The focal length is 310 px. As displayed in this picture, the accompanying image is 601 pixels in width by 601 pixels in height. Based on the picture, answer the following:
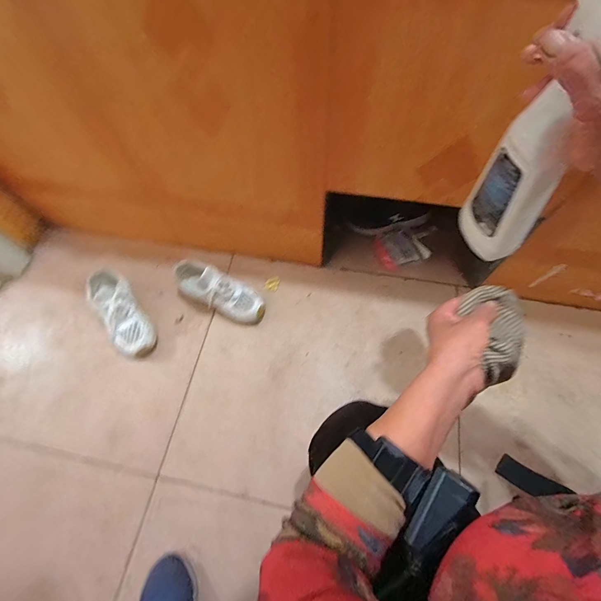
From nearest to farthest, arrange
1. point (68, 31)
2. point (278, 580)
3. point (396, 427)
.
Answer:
point (278, 580) → point (396, 427) → point (68, 31)

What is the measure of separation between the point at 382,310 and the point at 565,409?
17.66 inches

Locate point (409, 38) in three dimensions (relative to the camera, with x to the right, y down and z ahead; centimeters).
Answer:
(12.8, -30.7, 36.2)

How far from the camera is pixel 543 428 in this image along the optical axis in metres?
0.67

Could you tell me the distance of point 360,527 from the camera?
25.9cm

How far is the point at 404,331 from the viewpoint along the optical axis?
0.77 metres

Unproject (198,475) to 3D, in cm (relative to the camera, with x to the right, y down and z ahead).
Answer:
(-21.1, 36.0, 63.7)

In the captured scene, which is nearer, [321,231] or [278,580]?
[278,580]

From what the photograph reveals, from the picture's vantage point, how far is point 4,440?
671 millimetres

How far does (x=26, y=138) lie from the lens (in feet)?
2.02

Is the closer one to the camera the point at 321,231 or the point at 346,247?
the point at 321,231

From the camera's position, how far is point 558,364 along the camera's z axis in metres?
0.73

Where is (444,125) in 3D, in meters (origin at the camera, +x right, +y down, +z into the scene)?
(0.205, -0.249, 0.440)

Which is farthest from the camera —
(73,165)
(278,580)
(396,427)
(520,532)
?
(73,165)

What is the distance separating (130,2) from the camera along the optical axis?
38.3 centimetres

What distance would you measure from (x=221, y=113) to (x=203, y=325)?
490 mm

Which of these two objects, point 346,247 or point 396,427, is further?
point 346,247

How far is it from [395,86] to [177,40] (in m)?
0.30

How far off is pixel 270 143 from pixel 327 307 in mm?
401

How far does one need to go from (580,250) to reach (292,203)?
58.5cm

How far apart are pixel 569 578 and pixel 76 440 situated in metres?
0.81

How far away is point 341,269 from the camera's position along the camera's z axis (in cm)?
84.5

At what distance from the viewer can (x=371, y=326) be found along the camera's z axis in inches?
30.14
